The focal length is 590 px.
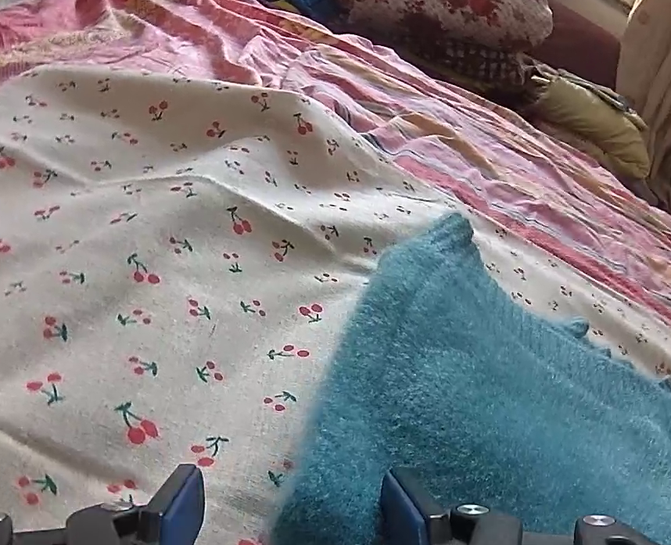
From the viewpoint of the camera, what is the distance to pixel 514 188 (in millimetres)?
638

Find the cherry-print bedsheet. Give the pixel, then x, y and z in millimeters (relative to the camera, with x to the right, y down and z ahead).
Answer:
(98,271), at (-103, -2, 242)

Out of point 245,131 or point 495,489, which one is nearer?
point 495,489

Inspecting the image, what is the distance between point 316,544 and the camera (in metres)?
0.14

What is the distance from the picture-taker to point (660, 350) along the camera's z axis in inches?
17.73

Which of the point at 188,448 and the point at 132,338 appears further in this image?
the point at 132,338

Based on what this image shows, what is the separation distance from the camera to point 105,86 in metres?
0.40

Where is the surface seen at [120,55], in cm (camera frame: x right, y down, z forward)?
(-20.8, -22.1, 52.5)

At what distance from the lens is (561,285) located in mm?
467

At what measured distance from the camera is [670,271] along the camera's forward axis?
2.265 feet

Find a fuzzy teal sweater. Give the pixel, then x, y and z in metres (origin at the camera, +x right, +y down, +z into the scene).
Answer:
(505, 404), at (0.068, 0.051, 0.219)

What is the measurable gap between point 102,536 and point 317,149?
0.37m

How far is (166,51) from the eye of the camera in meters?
0.58

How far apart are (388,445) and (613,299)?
426 millimetres

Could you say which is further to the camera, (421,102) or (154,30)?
(421,102)

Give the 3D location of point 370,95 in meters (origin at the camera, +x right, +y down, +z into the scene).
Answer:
(0.046, -0.224, 0.712)

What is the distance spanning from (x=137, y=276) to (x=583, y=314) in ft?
1.14

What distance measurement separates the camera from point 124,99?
39.5cm

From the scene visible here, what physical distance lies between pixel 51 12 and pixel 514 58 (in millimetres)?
1313
